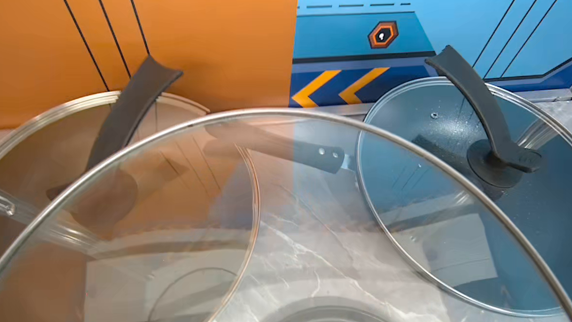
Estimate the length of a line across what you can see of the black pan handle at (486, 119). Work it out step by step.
Real span ~ 14.9 cm
Endpoints: (437, 55), (527, 172)
Span in pixels = sqrt((527 - 437)**2 + (172 - 55)**2) = 148 px
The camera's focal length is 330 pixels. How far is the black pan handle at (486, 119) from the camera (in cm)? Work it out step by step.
Distance from the camera = focal length * real span / span in pixels = 330 * 14.9 / 148 = 33.2 cm
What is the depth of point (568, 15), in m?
0.515
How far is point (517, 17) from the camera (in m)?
0.501
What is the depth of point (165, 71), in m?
0.317
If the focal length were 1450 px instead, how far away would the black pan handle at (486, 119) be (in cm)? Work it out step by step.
Distance from the camera = focal length * real span / span in pixels = 1450 * 14.9 / 148 = 146.0 cm
